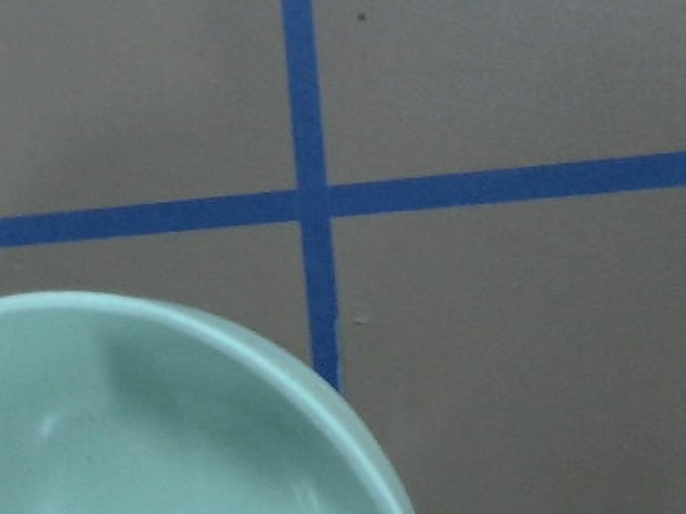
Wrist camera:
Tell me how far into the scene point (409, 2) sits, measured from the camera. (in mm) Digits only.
243
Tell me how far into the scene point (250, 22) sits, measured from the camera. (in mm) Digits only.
249
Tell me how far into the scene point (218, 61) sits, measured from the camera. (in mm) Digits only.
252
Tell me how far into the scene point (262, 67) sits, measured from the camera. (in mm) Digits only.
249
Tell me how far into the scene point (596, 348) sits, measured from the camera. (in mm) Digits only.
239
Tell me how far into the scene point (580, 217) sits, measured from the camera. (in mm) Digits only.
237
